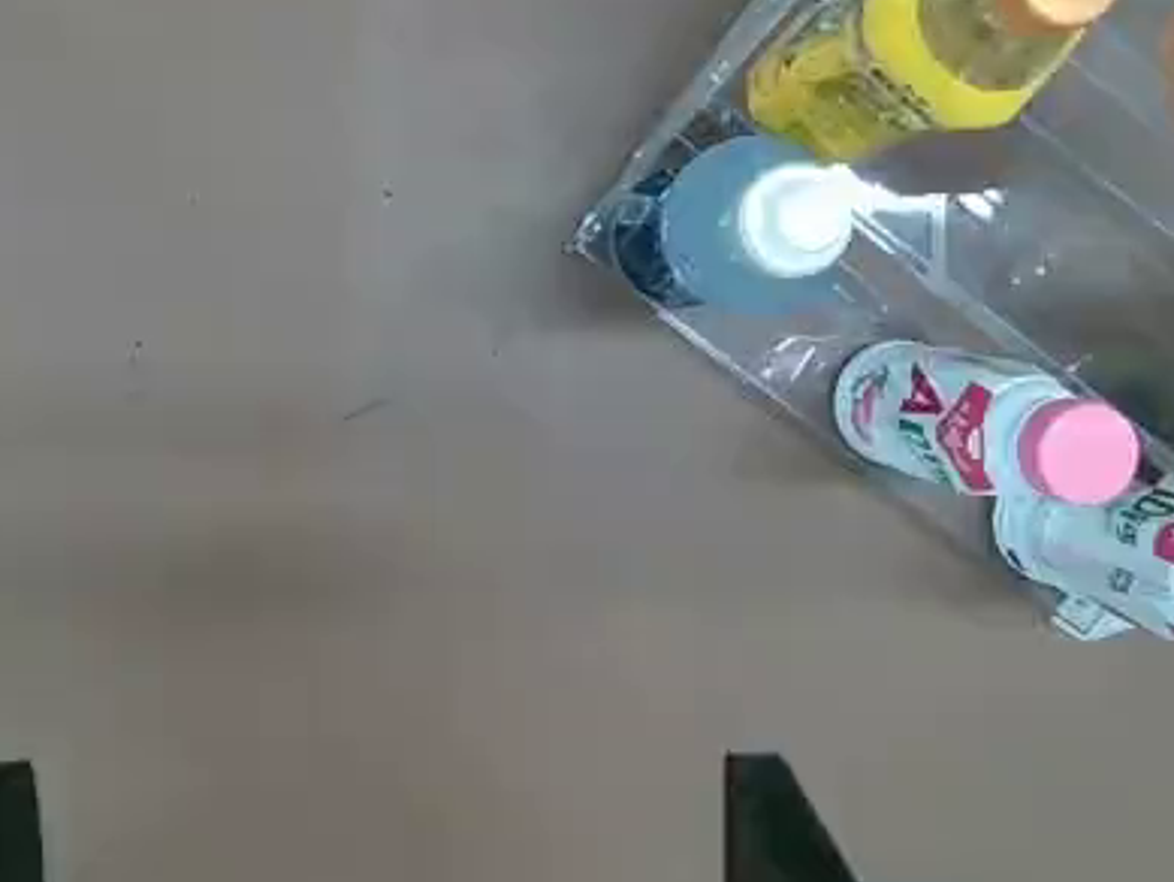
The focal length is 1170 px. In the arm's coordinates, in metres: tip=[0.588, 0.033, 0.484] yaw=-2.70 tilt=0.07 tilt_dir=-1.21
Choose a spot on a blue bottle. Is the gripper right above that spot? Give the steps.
Blue bottle: pixel (731, 231)
Where the gripper would land: (439, 414)
Gap right in the image ≈ 0.108 m
Gap up in the image ≈ 0.085 m
Image right, in the arm's axes = (cos(yaw), sin(yaw)) = (cos(-2.70), sin(-2.70)) = (-0.904, -0.427)
Image up, in the arm's axes = (-sin(yaw), cos(yaw)) = (0.427, -0.904)
Move = gap right × image right + gap up × image up = 0.108 × (-0.904, -0.427) + 0.085 × (0.427, -0.904) = (-0.061, -0.123) m
Target = tip + move = (0.588, 0.033) + (-0.061, -0.123) = (0.527, -0.090) m
Distance to move = √((-0.061)² + (-0.123)²) = 0.137 m
Lined up (within 0.02 m)? 0.137 ≥ 0.02, so no
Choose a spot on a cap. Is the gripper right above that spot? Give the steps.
Cap: pixel (1078, 454)
Where the gripper would land: (439, 414)
Gap right in the image ≈ 0.242 m
Gap up in the image ≈ 0.002 m
Image right, in the arm's axes = (cos(yaw), sin(yaw)) = (cos(-2.70), sin(-2.70)) = (-0.904, -0.427)
Image up, in the arm's axes = (-sin(yaw), cos(yaw)) = (0.427, -0.904)
Move = gap right × image right + gap up × image up = 0.242 × (-0.904, -0.427) + 0.002 × (0.427, -0.904) = (-0.218, -0.105) m
Target = tip + move = (0.588, 0.033) + (-0.218, -0.105) = (0.370, -0.072) m
Distance to move = √((-0.218)² + (-0.105)²) = 0.242 m
Lined up (within 0.02 m)? 0.242 ≥ 0.02, so no
